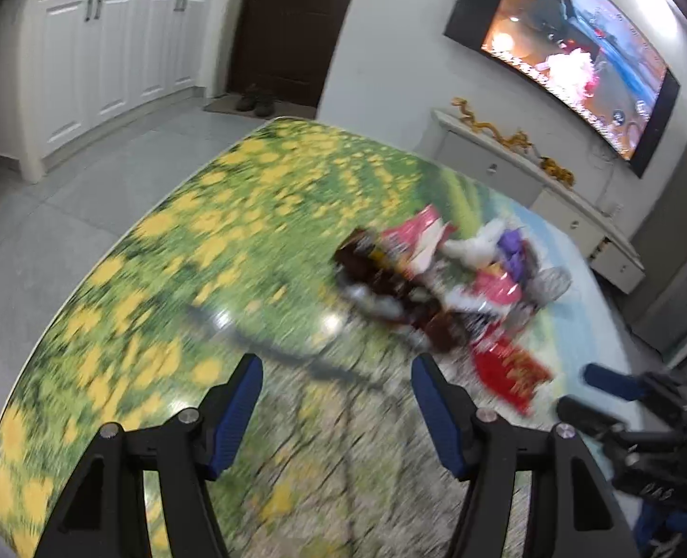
Q: Please report the distance between the lens and the red wrapper @ [507, 379]. Use mm. Leave out the unit.
A: 167
Q: quick q: the brown wrapper @ [389, 284] farther from cam than pixel [412, 137]?
A: No
Q: I'd like the distance from the camera to the low sideboard @ [531, 185]. Use mm. Leave out the unit.
A: 1181
Q: What is the depth value of the flower-print table @ [190, 255] (mm)? Leave out the unit.
A: 181
Q: Say the depth of pixel [399, 454]. Use mm. Leave out the unit.
A: 131
Q: Camera distance of pixel [364, 494] (mm)? Leave out the unit.
A: 112
